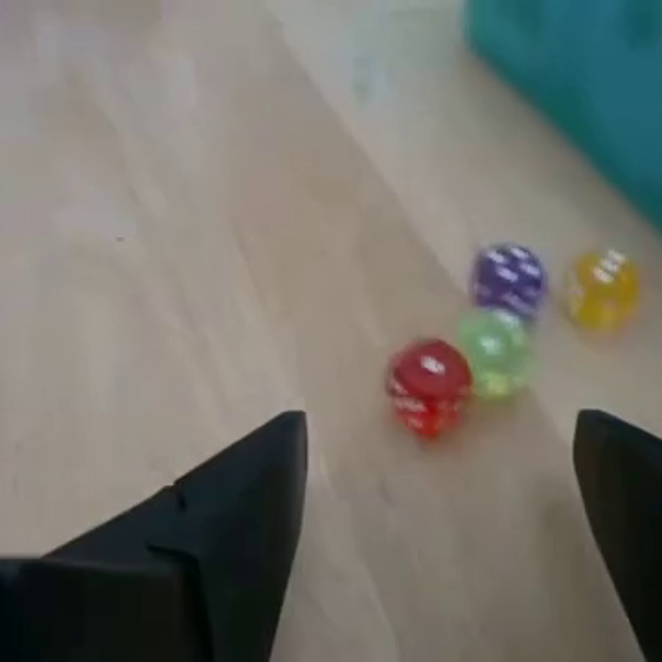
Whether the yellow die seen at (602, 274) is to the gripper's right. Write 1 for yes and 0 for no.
1
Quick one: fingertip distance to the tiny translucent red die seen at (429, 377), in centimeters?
That's about 1.4 cm.
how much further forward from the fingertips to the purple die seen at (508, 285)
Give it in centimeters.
Roughly 3.8 cm.
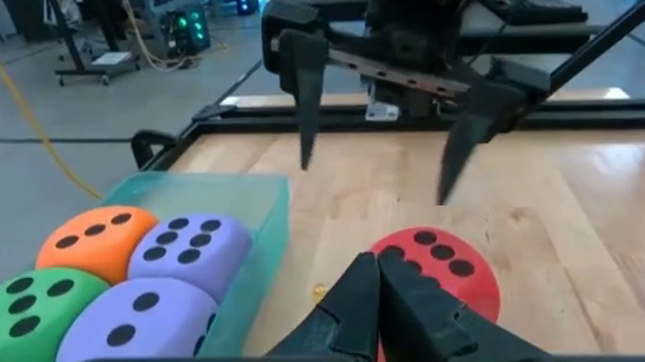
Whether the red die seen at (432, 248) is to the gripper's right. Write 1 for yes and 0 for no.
1
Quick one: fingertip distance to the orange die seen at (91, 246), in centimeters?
That's about 29.8 cm.
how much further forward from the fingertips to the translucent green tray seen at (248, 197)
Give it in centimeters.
Roughly 32.3 cm.
